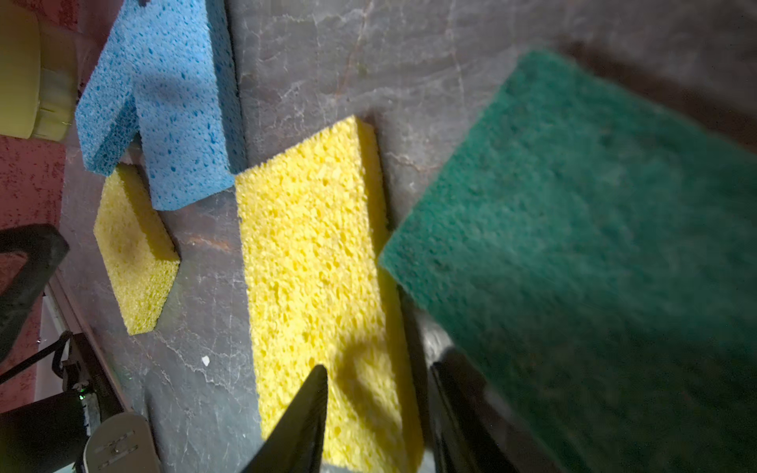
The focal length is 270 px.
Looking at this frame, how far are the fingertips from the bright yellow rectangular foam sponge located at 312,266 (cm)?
4.6
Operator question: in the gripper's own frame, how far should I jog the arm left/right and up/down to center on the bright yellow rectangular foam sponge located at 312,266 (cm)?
2.3 to the left / 2.7 up
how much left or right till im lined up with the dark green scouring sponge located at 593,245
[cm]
5.1 to the right
